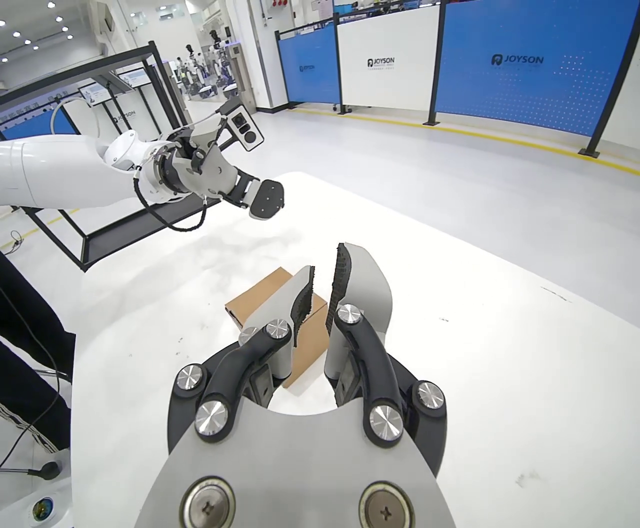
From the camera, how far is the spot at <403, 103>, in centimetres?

Roughly 256.2 centimetres from the viewpoint.

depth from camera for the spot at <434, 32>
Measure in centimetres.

I'd estimate 201.4 centimetres.

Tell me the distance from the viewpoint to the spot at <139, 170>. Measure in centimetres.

Around 32.0 centimetres.

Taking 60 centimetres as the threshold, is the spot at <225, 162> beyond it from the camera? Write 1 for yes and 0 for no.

0

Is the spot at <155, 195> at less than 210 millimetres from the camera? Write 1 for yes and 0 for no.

0

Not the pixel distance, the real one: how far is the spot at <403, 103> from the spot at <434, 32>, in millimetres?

~654 millimetres

